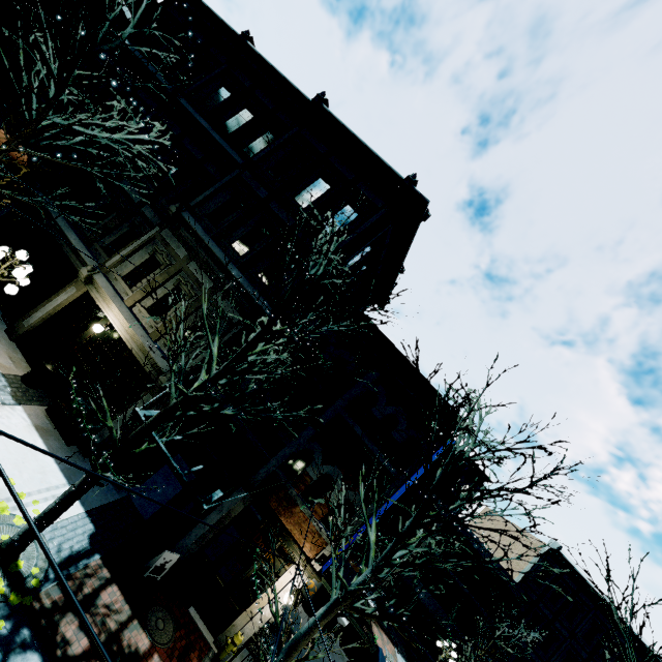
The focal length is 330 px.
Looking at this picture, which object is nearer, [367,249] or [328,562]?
[328,562]

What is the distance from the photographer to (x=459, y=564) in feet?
20.2

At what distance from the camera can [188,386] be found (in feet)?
37.0

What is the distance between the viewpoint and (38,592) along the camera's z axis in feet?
22.1

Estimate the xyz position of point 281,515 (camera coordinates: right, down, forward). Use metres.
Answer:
(-1.52, 5.71, 10.24)

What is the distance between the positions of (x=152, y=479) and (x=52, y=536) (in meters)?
4.84

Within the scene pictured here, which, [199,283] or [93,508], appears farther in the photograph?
[199,283]

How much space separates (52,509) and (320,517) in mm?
6711

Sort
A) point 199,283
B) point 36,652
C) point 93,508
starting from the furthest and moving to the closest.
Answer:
1. point 199,283
2. point 93,508
3. point 36,652

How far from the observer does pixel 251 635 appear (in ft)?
31.9

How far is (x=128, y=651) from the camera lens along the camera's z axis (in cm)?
742

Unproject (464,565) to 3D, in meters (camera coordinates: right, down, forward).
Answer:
(2.55, 4.46, 6.30)

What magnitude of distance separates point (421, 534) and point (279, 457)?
4624mm

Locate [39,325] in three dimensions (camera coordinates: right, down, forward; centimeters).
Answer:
(-1027, -20, 1168)

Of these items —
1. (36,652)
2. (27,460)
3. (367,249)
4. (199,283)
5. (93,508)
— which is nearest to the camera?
(36,652)

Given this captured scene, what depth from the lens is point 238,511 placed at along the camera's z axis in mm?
10297

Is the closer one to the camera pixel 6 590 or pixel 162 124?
pixel 6 590

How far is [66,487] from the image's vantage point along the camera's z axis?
9.06 m

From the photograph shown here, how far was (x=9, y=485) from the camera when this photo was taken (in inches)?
86.5

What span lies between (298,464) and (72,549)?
5927mm

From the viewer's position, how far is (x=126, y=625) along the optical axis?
7789mm

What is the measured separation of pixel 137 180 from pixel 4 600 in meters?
13.4

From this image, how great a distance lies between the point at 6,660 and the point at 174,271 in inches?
391
